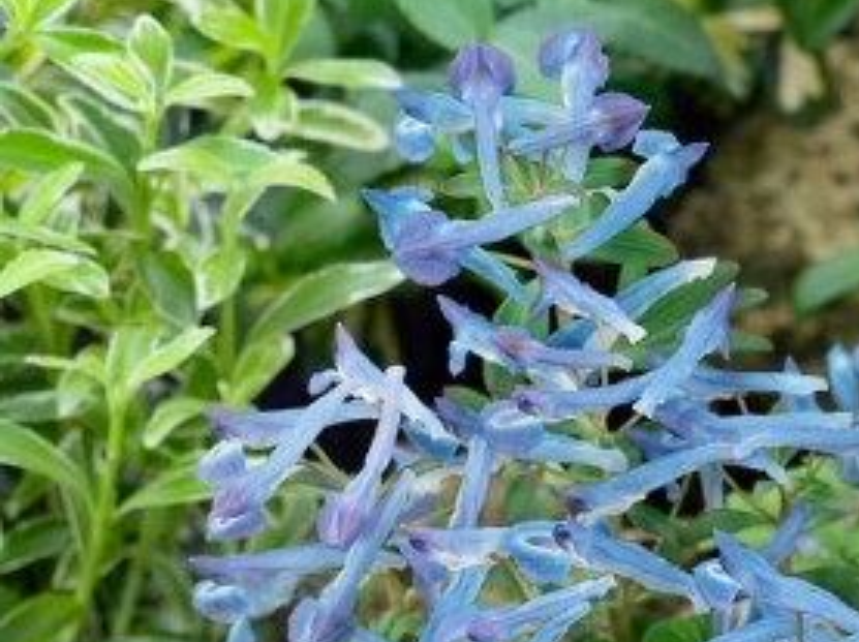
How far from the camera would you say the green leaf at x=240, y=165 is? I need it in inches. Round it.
around 17 in

